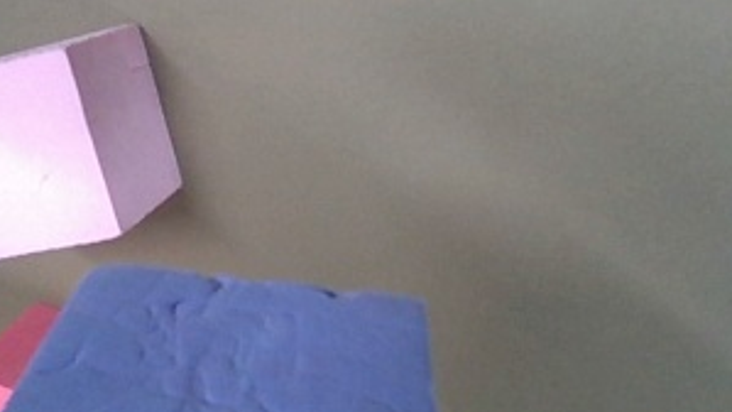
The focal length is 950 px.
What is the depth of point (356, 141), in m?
0.340
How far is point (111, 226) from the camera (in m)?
0.306
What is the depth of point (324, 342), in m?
0.149
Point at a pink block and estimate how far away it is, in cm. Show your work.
Position in the image: (47, 138)
Edge pixels: (23, 52), (75, 243)
Size in the image = sqrt((75 - 23)^2 + (243 - 52)^2) = 198 px
Actual size ≈ 6.4 cm
Distance from the camera = focal length * actual size / size in the image = 950 * 6.4 / 198 = 30.7 cm
